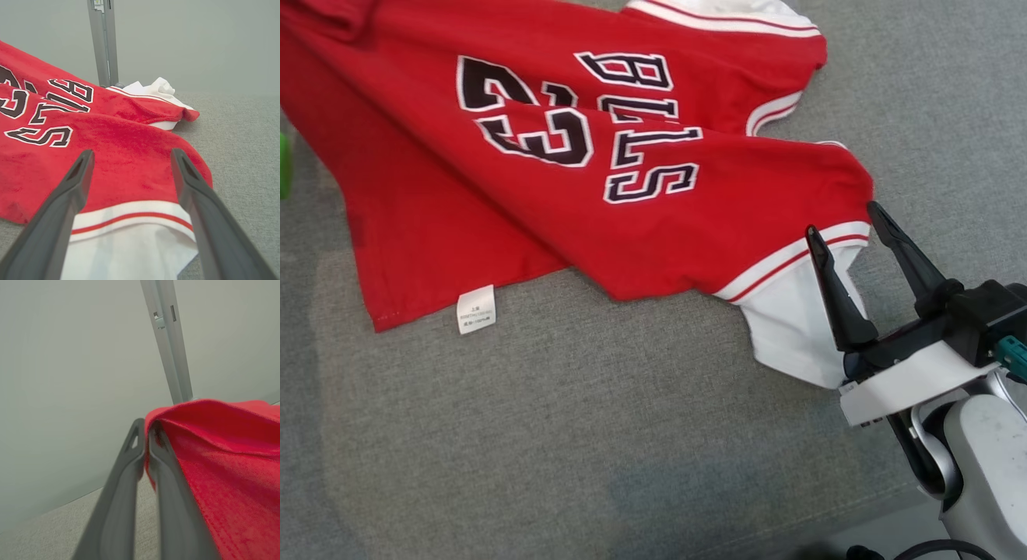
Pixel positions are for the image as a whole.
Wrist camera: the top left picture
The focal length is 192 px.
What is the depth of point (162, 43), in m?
0.466
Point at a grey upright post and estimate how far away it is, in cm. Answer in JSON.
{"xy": [104, 42], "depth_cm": 47.8}
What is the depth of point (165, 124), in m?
0.245
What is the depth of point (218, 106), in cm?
30.2
